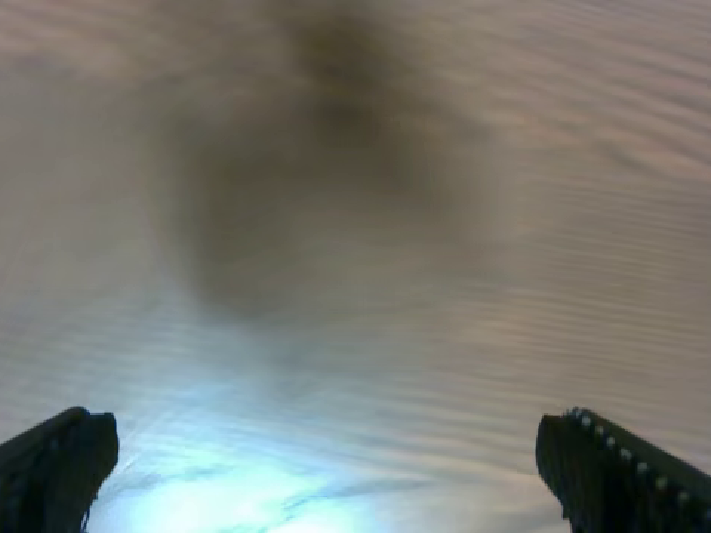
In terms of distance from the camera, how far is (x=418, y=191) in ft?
0.84

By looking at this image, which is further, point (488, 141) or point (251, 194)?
point (488, 141)

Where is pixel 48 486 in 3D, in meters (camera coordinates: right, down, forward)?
(-0.051, 0.037, 0.077)

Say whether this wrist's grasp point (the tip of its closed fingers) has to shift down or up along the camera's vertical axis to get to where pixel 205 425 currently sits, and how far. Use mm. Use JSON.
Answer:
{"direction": "down", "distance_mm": 43}

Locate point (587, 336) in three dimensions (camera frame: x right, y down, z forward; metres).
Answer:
(0.127, 0.039, 0.269)

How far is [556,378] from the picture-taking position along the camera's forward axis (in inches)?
10.40

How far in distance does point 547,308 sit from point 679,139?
0.431 ft

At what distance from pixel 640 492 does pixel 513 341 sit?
19.0 cm

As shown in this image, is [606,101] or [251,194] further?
[606,101]

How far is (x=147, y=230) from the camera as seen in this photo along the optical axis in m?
0.23

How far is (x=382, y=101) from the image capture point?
0.26m

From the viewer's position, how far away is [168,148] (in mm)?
233

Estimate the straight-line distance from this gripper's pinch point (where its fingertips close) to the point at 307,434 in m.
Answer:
0.15

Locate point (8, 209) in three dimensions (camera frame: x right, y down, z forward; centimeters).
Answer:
(-16.4, -2.7, 21.7)

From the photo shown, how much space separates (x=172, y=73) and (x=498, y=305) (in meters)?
0.21

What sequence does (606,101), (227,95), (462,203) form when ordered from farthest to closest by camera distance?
(606,101) > (462,203) > (227,95)

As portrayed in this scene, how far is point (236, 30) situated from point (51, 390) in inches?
7.80

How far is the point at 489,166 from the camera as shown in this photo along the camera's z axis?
26.5 cm

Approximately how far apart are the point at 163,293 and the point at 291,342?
0.217 feet

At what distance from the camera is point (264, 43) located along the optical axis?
24.6 cm

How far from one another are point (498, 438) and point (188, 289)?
0.579 ft

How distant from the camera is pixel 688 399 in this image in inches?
10.97

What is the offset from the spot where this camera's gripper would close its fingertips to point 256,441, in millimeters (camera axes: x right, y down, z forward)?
(-42, 52, 137)

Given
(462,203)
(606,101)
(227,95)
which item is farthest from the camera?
(606,101)

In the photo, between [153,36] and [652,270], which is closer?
[153,36]

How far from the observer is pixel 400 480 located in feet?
0.80

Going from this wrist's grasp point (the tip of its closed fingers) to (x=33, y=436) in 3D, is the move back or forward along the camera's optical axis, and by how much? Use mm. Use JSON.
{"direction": "back", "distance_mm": 19}
